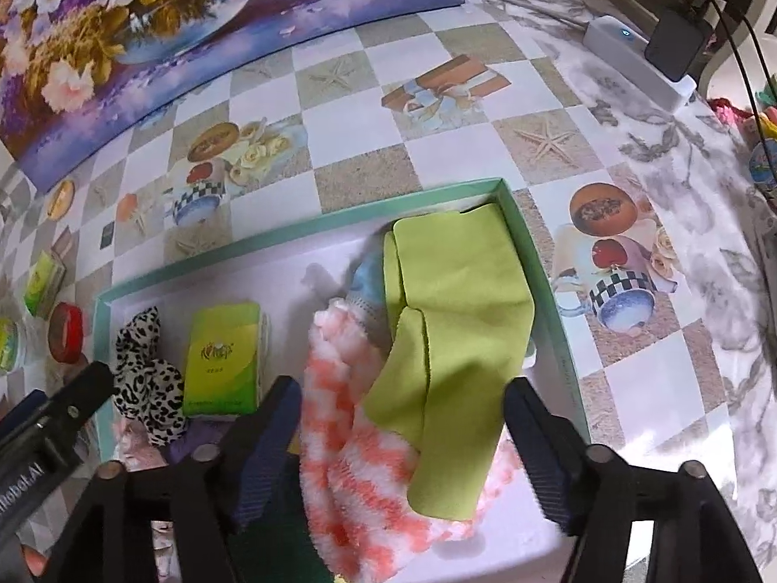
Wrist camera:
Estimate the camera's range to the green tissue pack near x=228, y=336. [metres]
Approx. 0.176 metres.

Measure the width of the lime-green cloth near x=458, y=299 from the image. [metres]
Approx. 0.052 metres.

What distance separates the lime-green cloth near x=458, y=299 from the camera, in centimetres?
Approx. 16.8 centimetres.

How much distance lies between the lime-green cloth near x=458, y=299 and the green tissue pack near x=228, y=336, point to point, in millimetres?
Approx. 121 millimetres.

